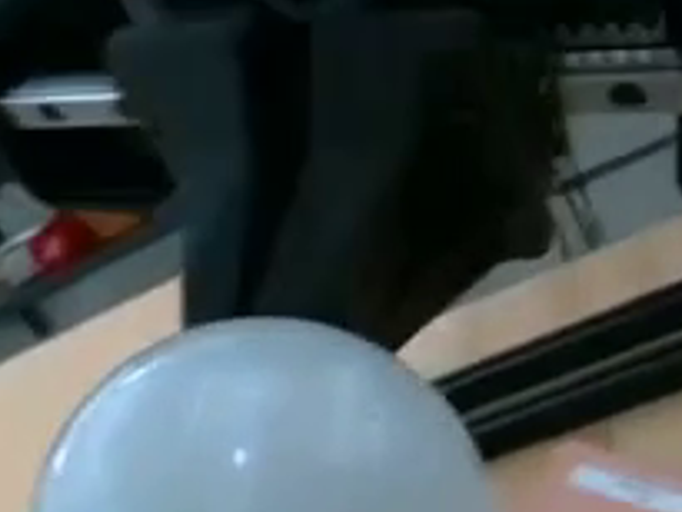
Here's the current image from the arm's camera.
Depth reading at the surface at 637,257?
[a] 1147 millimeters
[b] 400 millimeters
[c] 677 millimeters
c

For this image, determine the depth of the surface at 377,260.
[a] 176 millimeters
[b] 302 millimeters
a

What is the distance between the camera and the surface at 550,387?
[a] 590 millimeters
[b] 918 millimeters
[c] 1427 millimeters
a

